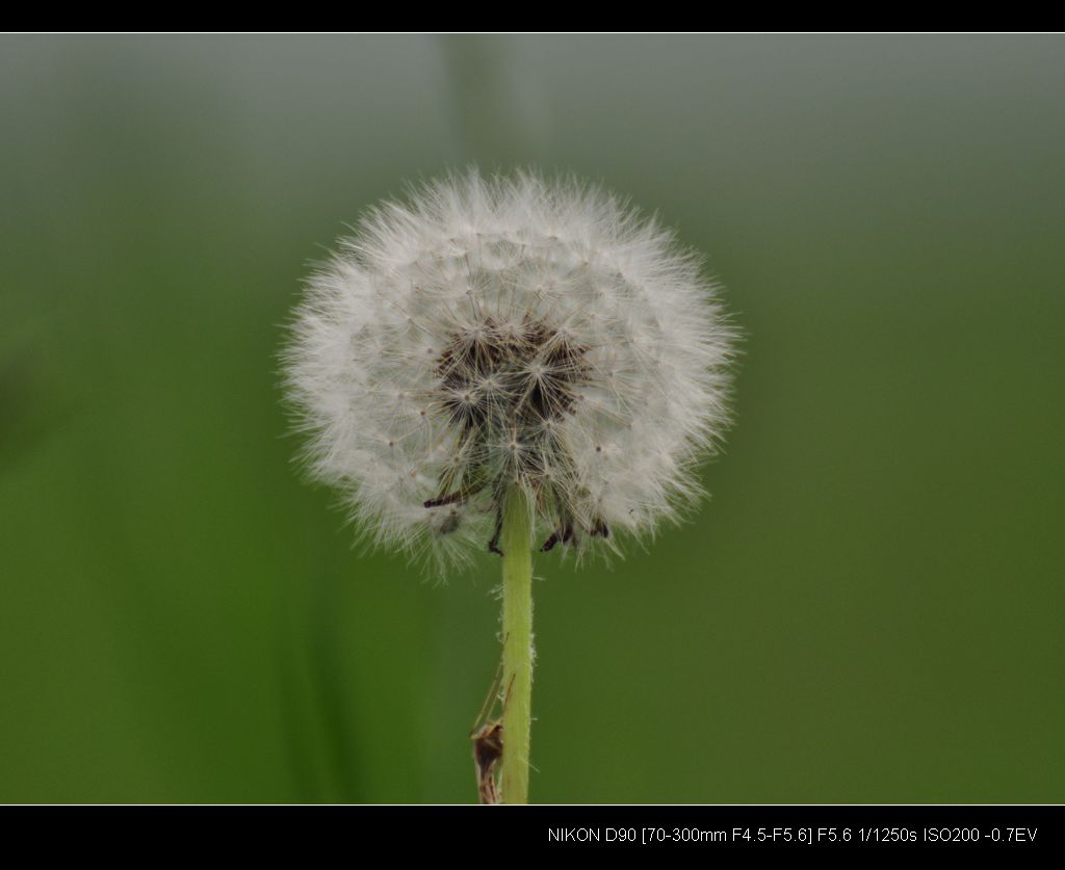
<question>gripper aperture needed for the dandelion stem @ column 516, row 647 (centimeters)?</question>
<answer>0.3 cm</answer>
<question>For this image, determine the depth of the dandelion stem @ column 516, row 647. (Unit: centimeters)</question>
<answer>15.2 cm</answer>
